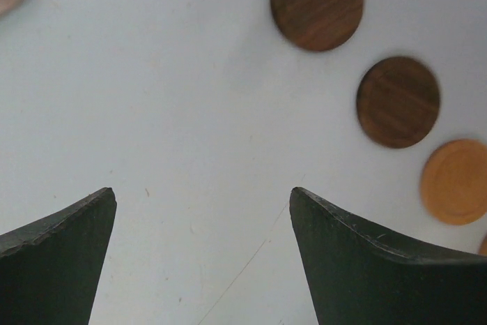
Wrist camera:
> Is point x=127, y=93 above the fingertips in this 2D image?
yes
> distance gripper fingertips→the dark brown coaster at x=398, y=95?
0.250 m
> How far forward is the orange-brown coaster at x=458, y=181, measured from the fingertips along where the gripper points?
0.096 m
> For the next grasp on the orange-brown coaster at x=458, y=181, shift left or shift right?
right
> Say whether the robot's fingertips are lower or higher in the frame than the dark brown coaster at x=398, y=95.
lower
